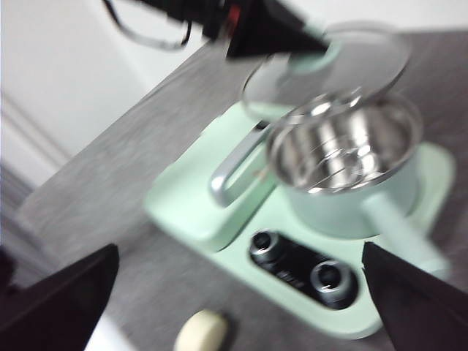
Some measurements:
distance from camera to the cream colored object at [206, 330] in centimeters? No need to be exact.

37 cm

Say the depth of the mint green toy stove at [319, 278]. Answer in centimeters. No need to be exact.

32 cm

